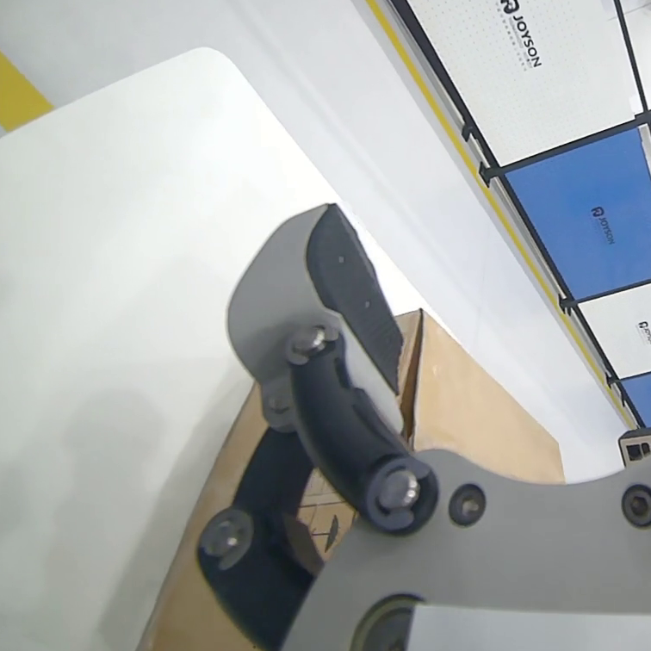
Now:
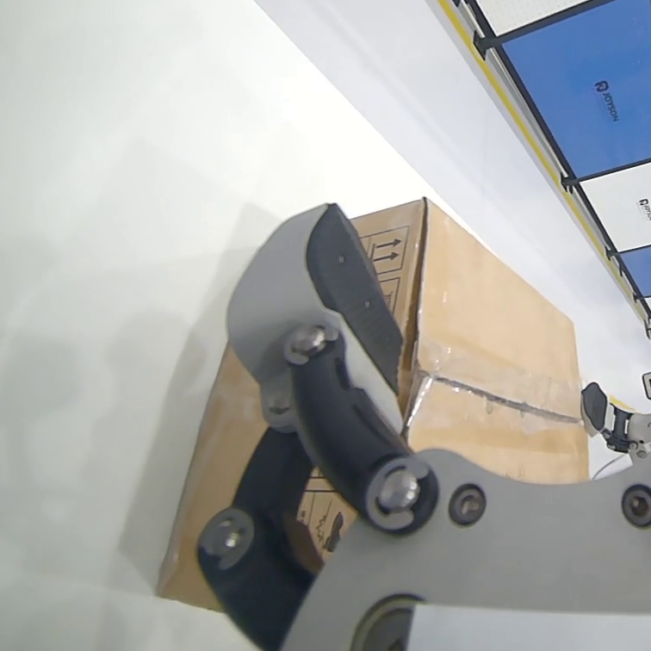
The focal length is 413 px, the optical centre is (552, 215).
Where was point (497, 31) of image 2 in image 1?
[501, 162]
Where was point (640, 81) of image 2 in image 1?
[634, 207]
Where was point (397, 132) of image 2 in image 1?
[402, 251]
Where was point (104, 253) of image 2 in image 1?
[137, 346]
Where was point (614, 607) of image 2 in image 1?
on the gripper
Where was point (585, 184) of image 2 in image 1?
[583, 306]
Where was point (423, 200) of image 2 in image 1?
[419, 310]
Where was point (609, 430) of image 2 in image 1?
hidden
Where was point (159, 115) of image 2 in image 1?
[205, 231]
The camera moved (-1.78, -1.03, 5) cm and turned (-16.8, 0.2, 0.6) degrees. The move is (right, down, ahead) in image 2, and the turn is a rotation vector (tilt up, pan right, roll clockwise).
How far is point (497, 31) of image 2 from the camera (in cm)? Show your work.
Match in image 1: (501, 162)
Lens distortion: small
With the camera's turn undone = (501, 162) rotated by (16.8, -0.2, -0.6) degrees = (494, 31)
Disparity in x = 494 - 497 = -3 px, too small to triangulate
Estimated depth ≈ 241.4 cm
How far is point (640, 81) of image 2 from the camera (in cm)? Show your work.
Match in image 1: (634, 207)
Lens distortion: small
With the camera's turn undone = (634, 207) rotated by (16.8, -0.2, -0.6) degrees = (636, 81)
Disparity in x = 636 - 640 = -4 px, too small to triangulate
Estimated depth ≈ 269.1 cm
